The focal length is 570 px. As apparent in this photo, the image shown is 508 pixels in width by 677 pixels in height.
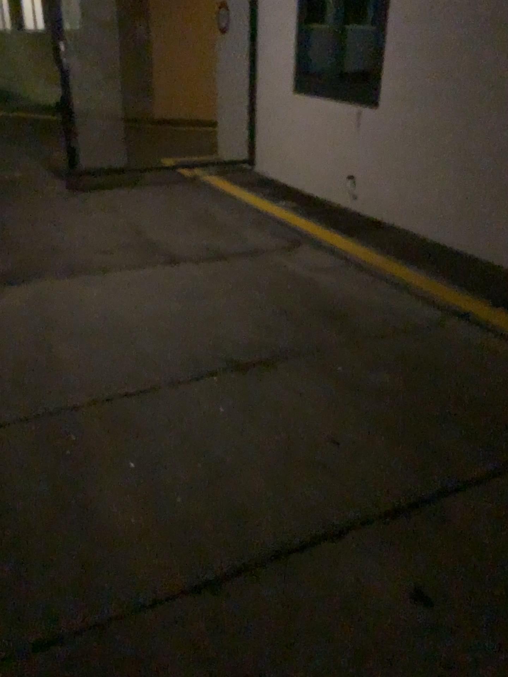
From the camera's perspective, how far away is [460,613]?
62.4 inches

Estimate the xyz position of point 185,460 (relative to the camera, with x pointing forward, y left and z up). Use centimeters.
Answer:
(220, 26, -50)

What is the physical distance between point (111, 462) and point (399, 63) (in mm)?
4023

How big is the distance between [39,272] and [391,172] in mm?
3011

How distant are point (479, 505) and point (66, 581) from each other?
53.9 inches

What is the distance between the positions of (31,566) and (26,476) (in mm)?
459

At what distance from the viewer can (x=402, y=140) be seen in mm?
4738

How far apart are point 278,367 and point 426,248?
2.31m

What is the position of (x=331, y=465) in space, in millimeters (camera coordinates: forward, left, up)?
(2172, -296, -511)

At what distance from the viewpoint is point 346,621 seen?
1.56m

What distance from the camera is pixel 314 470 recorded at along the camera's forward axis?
7.02ft

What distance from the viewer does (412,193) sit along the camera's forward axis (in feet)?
15.6

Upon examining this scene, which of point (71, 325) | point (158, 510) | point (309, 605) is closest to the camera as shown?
point (309, 605)

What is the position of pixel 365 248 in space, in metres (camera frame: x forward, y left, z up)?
(4.76, -0.93, 0.69)

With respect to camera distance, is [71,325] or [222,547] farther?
[71,325]

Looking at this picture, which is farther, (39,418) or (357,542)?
(39,418)

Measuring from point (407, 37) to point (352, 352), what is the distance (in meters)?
2.93

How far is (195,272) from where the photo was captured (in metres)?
4.30

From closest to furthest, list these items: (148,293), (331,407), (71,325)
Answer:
(331,407), (71,325), (148,293)

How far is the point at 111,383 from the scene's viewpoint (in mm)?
2738

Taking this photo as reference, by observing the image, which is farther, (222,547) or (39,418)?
(39,418)

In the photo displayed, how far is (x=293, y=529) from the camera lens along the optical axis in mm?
1869

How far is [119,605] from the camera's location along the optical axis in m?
1.60
